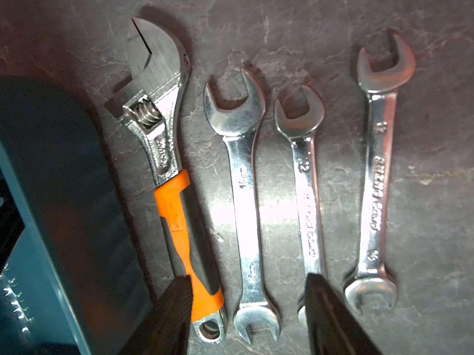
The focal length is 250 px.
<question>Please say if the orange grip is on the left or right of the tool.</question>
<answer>left</answer>
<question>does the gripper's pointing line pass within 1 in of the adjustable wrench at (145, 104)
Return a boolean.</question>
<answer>False</answer>
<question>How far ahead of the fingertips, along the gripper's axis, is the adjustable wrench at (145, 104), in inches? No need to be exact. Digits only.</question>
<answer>3</answer>
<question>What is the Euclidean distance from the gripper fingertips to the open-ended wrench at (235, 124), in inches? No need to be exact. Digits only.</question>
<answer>3</answer>
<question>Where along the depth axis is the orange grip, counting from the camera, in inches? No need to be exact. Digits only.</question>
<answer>6</answer>
